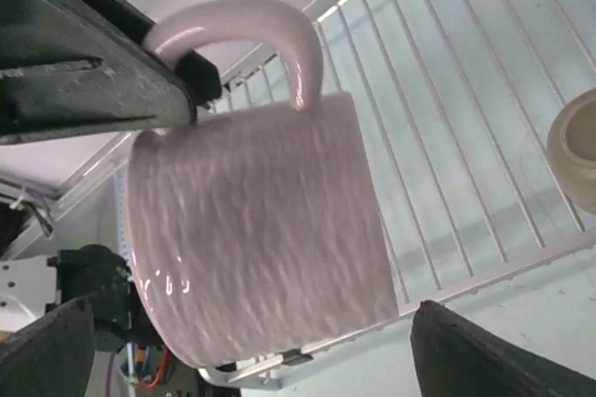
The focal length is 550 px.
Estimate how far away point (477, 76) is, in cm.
44.1
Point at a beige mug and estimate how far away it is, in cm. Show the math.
Pixel: (259, 258)
Opposite edges: (204, 3), (280, 351)
Apparent size = √((280 - 204)² + (351 - 3)²) = 356 px
Real size ≈ 12.1 cm
Distance from the camera = focal length · real size / apparent size = 550 · 12.1 / 356 = 18.7 cm
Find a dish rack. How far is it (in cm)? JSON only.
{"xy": [492, 23], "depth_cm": 44.4}
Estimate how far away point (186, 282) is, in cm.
18.4
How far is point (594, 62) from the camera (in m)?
0.38
